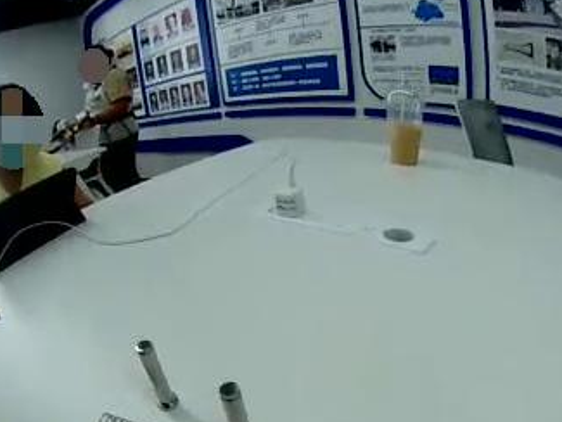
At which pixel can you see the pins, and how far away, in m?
[236, 415], 0.175 m

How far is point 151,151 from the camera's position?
3.995 m

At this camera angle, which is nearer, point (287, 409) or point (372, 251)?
point (287, 409)

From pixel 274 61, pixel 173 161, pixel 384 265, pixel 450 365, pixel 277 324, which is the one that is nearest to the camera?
pixel 450 365

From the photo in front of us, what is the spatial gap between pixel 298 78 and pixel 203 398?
2514 mm

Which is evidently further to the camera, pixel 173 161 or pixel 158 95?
pixel 173 161

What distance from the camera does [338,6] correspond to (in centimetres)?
208.6

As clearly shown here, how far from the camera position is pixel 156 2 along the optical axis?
9.949 feet

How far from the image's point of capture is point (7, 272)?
0.510 meters

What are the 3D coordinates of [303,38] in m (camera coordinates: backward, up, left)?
(-2.337, 1.213, -0.156)

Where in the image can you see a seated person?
(12, 175)

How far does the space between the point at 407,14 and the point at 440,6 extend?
212mm

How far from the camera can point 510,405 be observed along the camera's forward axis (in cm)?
19.4

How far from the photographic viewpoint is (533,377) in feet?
0.699

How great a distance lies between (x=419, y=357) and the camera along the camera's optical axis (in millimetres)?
257

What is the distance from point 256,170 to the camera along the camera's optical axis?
33.60 inches

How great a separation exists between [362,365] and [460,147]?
204.6cm

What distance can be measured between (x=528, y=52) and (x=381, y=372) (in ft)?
6.655

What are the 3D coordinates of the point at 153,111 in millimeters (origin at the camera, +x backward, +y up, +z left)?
(-3683, 1126, 1350)
